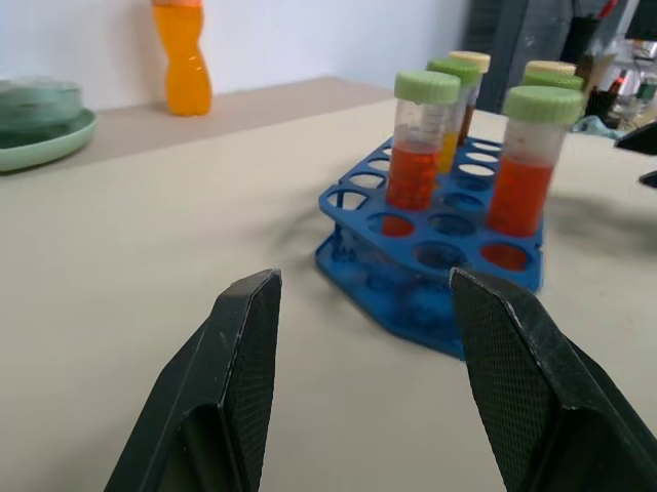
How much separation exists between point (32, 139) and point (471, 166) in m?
0.41

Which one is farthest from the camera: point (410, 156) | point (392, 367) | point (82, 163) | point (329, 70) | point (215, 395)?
point (329, 70)

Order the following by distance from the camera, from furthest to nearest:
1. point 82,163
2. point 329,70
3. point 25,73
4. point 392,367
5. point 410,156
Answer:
point 329,70, point 25,73, point 82,163, point 410,156, point 392,367

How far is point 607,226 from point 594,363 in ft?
1.15

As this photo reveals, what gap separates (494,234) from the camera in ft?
0.77

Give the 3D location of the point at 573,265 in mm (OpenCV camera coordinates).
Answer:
(177, 14, 292)

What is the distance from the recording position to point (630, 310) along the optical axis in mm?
251

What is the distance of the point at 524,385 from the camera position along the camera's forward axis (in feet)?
0.22

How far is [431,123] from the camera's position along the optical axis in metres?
0.23

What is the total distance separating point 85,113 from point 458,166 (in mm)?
423

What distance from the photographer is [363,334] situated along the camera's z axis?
22.0 cm

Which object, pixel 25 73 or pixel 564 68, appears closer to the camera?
pixel 564 68

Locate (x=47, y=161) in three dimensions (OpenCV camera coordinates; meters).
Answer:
(-0.283, -0.086, 0.402)

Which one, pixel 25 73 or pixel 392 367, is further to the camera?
pixel 25 73

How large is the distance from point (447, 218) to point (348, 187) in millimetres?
69

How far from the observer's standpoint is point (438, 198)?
26.9 cm

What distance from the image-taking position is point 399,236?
0.24 meters

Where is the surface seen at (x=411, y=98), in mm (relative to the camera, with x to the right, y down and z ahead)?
(44, -81, 219)

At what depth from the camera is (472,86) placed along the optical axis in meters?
0.28

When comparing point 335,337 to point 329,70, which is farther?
point 329,70

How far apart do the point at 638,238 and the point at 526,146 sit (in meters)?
0.20

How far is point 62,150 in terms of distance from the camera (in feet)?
1.29

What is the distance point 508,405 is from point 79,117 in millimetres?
513
